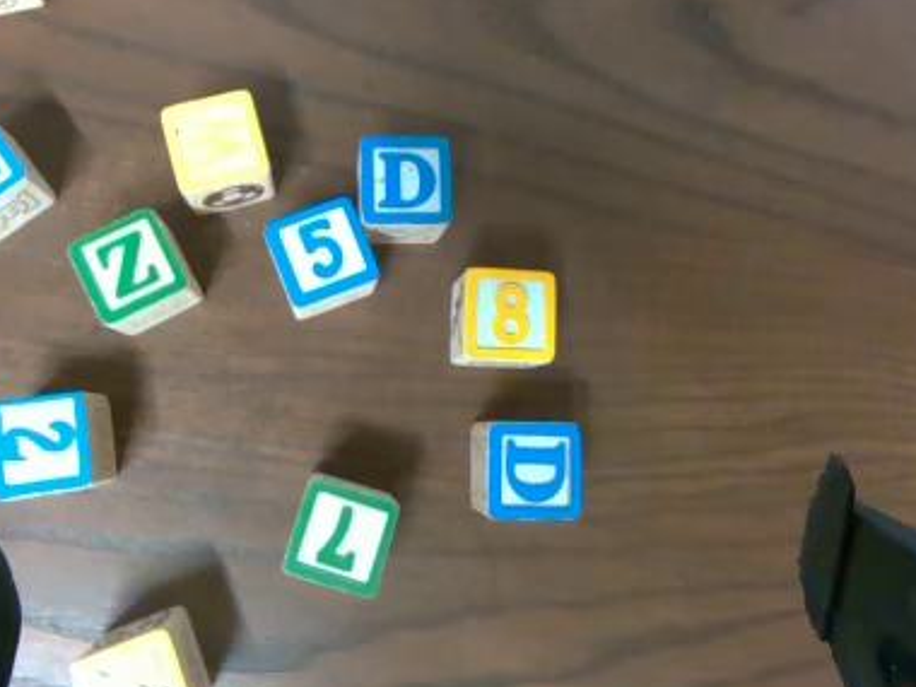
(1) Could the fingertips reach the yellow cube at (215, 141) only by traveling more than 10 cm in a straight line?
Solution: yep
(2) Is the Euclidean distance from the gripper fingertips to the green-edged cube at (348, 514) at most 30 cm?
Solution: yep
